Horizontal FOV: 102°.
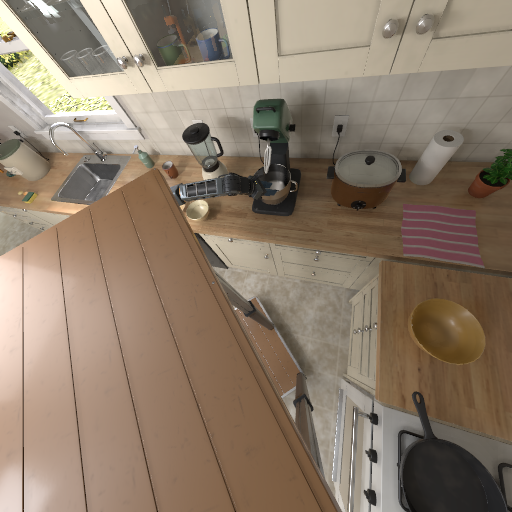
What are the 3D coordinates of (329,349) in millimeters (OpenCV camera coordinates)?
(595, 757, 1654)

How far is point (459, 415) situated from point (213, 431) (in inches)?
36.58

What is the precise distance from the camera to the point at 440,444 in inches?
26.39

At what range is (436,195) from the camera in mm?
1051

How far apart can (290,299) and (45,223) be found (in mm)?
2641

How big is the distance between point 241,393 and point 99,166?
2.20 metres

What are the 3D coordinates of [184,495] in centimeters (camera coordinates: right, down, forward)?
(-9.0, 30.3, 25.8)

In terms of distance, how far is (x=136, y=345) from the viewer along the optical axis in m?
0.35

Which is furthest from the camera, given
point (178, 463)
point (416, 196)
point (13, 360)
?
point (416, 196)

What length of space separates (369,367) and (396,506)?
0.47 meters

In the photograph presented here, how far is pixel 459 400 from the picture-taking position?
723mm

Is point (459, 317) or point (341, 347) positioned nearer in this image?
point (459, 317)

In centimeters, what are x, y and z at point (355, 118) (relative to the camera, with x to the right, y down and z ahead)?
(50.4, -69.7, 103.5)

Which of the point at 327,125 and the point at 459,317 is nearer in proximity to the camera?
the point at 459,317

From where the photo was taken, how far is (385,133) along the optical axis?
3.497 feet

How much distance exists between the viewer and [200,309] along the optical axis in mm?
355

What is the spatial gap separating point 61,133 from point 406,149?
2451 millimetres

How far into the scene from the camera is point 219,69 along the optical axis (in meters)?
0.69

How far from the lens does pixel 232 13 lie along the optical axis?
0.56 m

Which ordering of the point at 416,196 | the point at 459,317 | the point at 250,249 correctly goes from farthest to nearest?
the point at 250,249 → the point at 416,196 → the point at 459,317

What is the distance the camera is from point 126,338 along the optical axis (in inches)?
14.11

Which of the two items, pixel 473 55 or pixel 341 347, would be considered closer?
pixel 473 55

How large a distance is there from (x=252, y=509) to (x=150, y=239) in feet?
1.47
